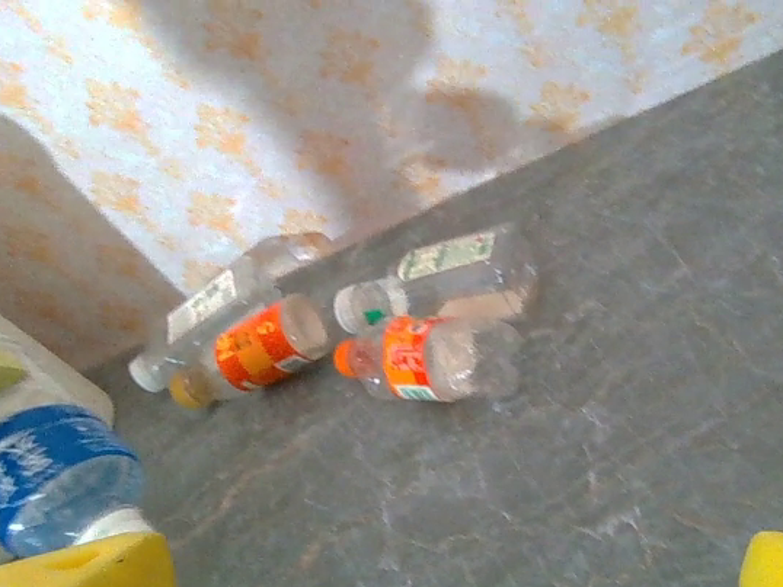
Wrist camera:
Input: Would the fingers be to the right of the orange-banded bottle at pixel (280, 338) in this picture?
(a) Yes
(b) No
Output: (a)
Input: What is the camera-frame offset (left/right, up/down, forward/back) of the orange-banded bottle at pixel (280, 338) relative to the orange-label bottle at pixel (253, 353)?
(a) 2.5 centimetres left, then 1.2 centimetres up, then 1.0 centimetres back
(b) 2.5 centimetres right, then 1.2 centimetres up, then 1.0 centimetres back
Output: (b)
